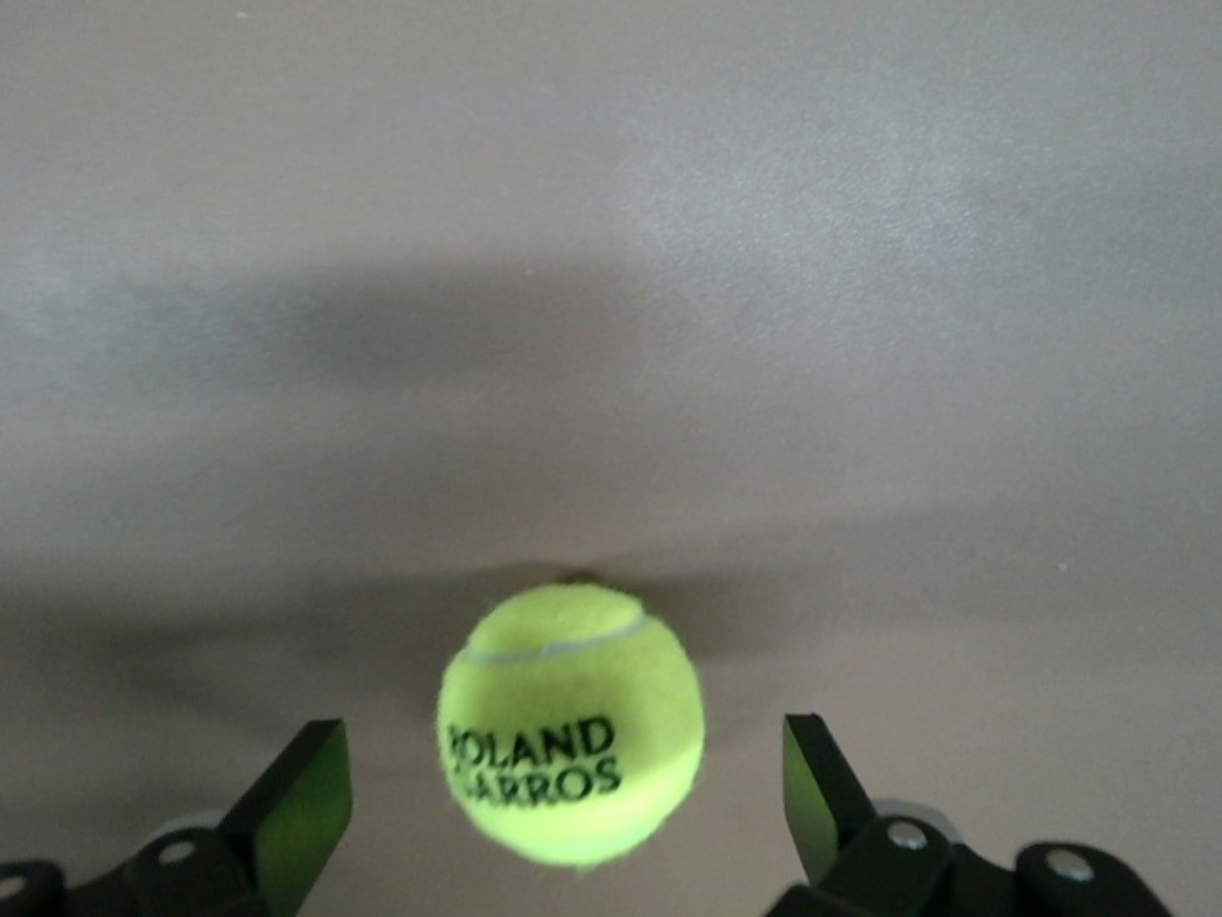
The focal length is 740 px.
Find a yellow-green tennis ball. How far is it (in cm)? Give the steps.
Location: (569, 711)
Opposite edges: (478, 828), (659, 621)
Span in pixels = √((659 − 478)² + (828 − 621)²) = 275 px
True span ≈ 6.5 cm
Depth = focal length × true span / span in pixels = 740 × 6.5 / 275 = 17.5 cm
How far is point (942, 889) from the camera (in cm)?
9.5
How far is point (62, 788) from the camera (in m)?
0.23
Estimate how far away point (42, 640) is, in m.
0.22
